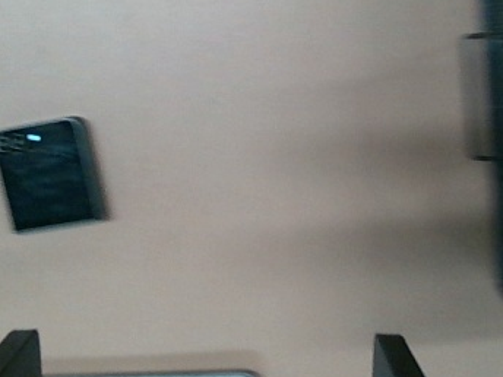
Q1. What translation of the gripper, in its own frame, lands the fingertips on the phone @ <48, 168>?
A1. That's 5.6 inches left, 0.3 inches up and 11.0 inches forward.

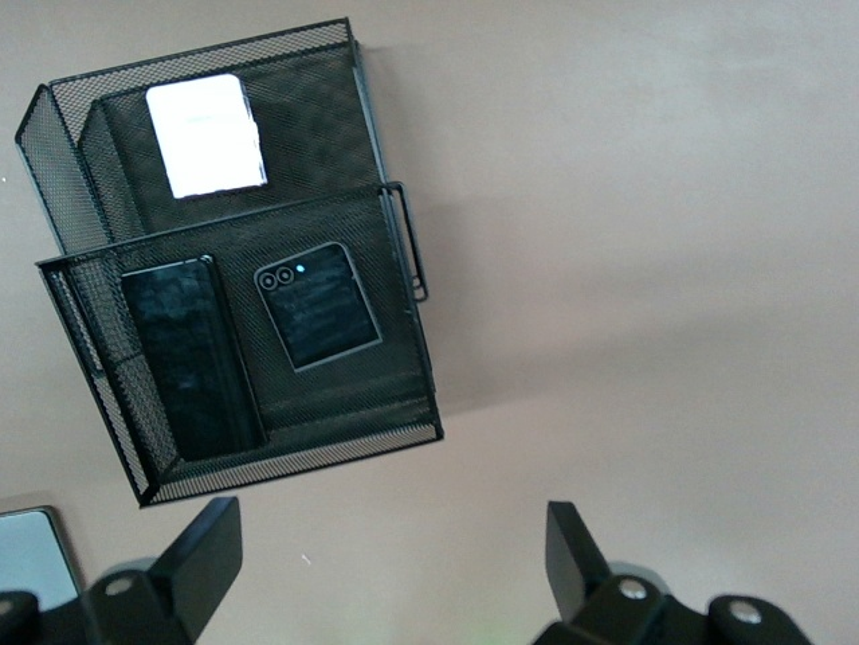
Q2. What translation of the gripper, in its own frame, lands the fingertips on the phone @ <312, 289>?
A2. That's 3.9 inches left, 2.2 inches up and 12.9 inches forward.

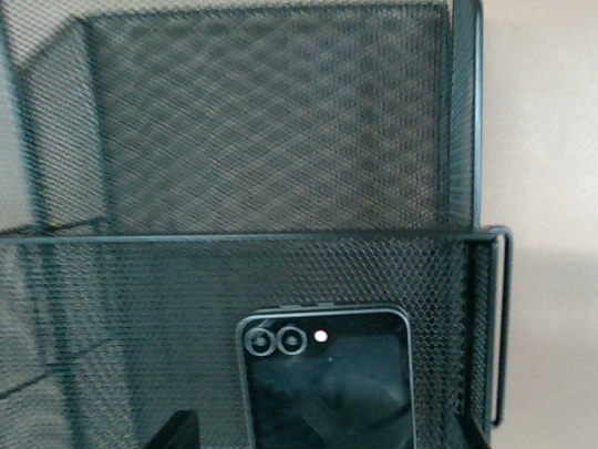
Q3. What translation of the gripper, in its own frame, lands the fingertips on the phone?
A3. That's 0.1 inches left, 0.4 inches up and 1.0 inches forward.

